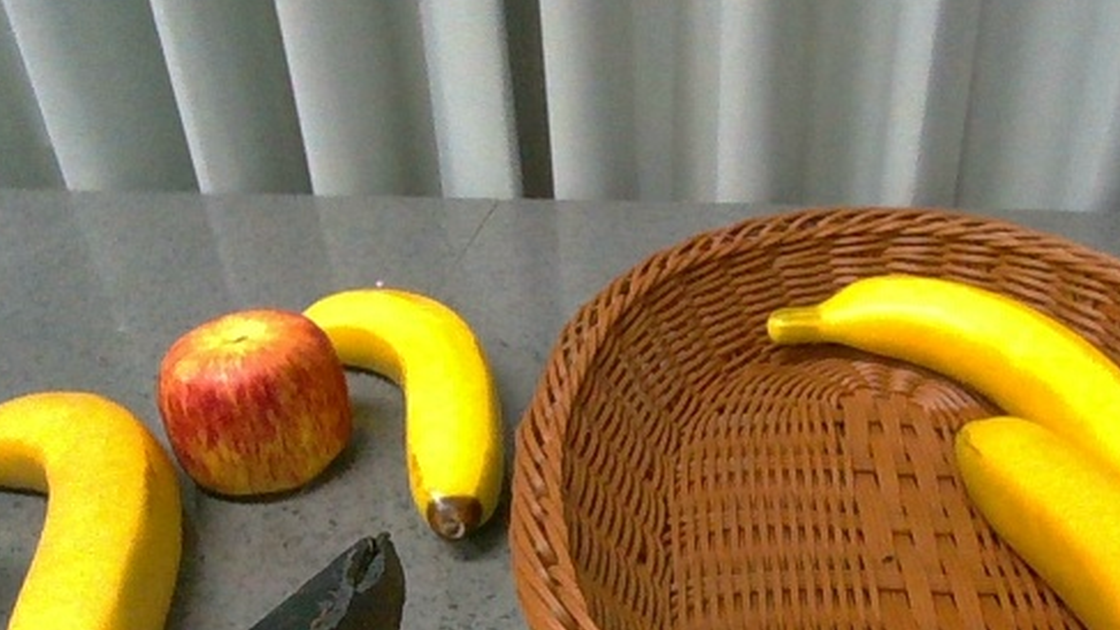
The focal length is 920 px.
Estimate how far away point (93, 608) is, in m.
0.263
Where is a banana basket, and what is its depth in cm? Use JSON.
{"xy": [773, 608], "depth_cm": 29.0}
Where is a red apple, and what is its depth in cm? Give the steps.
Position in the image: (251, 385)
Opposite edges: (236, 314), (272, 492)
Span in the image = sqrt((272 - 236)^2 + (492 - 314)^2) = 182 px
Real span ≈ 7.1 cm
Distance from the camera = focal length * real span / span in the image = 920 * 7.1 / 182 = 35.9 cm
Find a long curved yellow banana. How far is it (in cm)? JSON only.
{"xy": [88, 615], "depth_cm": 26.0}
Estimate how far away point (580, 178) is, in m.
0.644
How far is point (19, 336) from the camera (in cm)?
46.9
